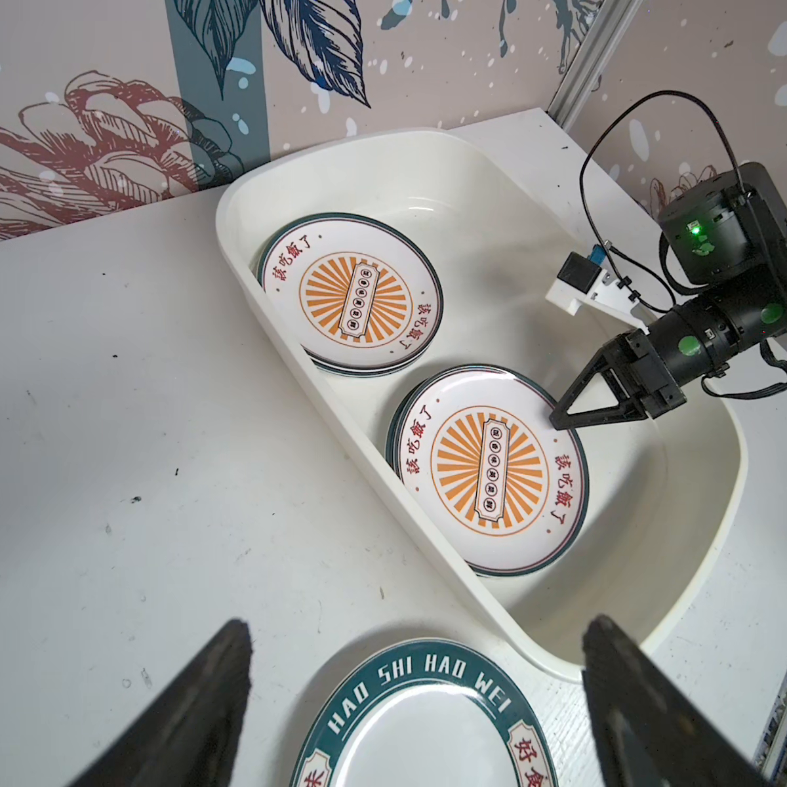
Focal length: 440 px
<question>Seen in this image, does the orange sunburst seen at (x=324, y=282) lie left or right of the gripper?</question>
<answer>Left</answer>
<question>Which direction on screen, down or up, brings the plate seen at (x=429, y=717) to the orange sunburst seen at (x=324, y=282)?</question>
<answer>Up</answer>
<question>For lining up with the plate seen at (x=429, y=717), which lateral direction is correct for the gripper?</question>
<answer>Right</answer>
